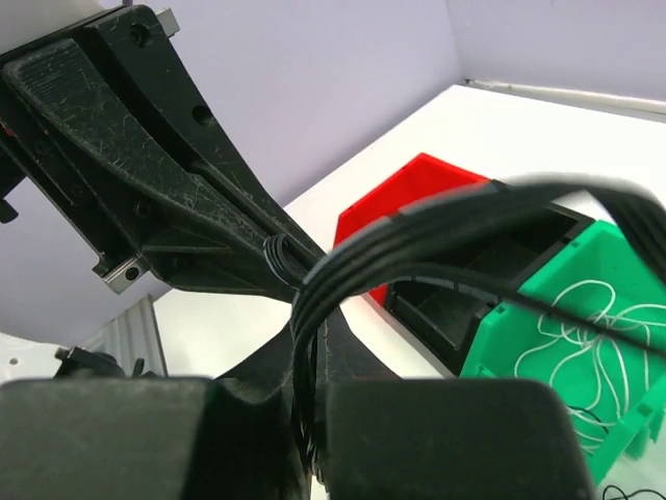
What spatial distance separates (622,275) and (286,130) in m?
0.539

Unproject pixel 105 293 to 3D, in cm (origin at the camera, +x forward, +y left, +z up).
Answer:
(69.3, 38.9, -6.9)

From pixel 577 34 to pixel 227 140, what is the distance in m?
0.633

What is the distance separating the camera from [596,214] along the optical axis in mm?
453

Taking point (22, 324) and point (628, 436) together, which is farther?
point (22, 324)

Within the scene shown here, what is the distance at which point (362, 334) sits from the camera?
472 mm

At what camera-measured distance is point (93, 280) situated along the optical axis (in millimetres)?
674

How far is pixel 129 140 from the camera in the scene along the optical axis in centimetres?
13.7

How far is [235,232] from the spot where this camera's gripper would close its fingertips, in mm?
40

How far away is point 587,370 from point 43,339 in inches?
30.58

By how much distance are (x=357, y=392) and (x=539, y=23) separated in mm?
751

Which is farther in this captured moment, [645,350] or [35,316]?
[35,316]

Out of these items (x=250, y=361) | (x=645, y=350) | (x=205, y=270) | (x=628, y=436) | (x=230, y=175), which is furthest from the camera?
(x=645, y=350)

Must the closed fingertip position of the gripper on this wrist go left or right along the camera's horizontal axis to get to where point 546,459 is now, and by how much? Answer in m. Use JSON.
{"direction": "right", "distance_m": 0.021}

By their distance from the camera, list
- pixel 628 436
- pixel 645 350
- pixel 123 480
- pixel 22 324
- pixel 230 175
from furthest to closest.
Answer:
pixel 22 324
pixel 645 350
pixel 628 436
pixel 230 175
pixel 123 480

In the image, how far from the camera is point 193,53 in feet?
1.932

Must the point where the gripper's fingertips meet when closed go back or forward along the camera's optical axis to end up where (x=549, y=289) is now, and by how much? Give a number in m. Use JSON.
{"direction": "forward", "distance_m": 0.195}

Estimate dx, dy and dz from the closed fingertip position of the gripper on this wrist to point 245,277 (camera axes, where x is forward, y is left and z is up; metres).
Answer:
(0.020, 0.032, 0.009)

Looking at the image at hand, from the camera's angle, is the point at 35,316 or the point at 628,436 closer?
the point at 628,436

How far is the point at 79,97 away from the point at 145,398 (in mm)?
133

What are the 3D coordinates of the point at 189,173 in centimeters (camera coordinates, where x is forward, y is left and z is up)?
(14.5, 5.1, 2.8)

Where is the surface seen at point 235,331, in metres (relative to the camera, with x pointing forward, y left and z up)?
(0.563, 0.136, -0.108)

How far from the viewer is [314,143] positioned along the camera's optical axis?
74.2 centimetres

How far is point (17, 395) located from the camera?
3.4 cm

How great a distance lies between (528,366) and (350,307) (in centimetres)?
21.2

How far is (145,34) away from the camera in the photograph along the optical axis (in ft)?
0.470

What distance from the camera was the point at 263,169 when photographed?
2.364 feet
